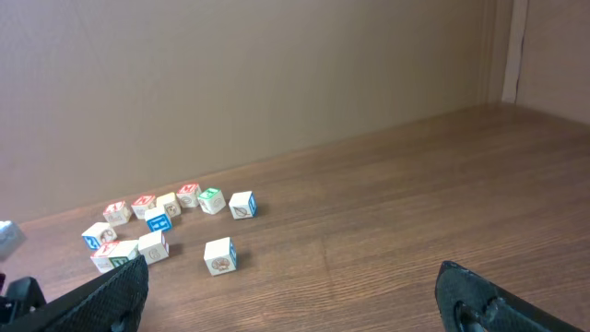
What's the remaining forward stroke to the pale cream cube near x=154, y=249?
A) 0.241 metres B) 0.133 metres C) 0.073 metres
A
How far ahead of the fingertips, along the approach axis, is the blue-lettered cube near x=242, y=202?
A) 0.309 metres B) 0.169 metres
A
what's the side-to-side gap from the fingers to the blue-lettered cube near x=242, y=202
A) left 0.075 metres B) right 0.075 metres
A
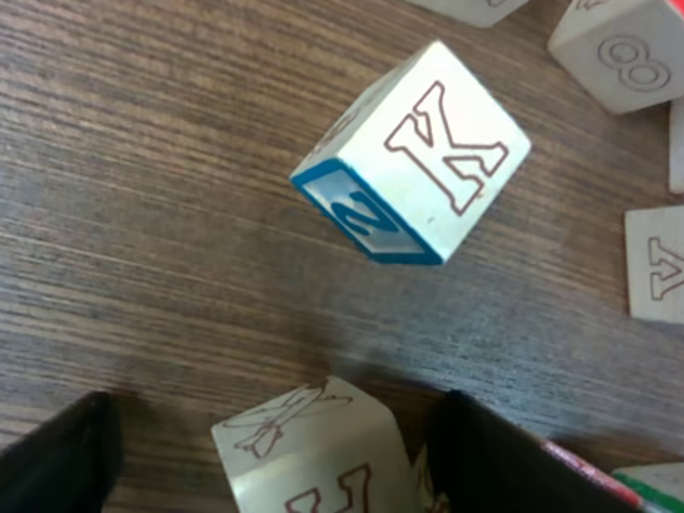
What's the remaining forward stroke to the blue-lettered cube near x=413, y=163?
0.013 metres
what's the side-to-side gap from the fingers to the blue-lettered cube near x=413, y=163
A) right 0.025 metres B) left 0.025 metres
A
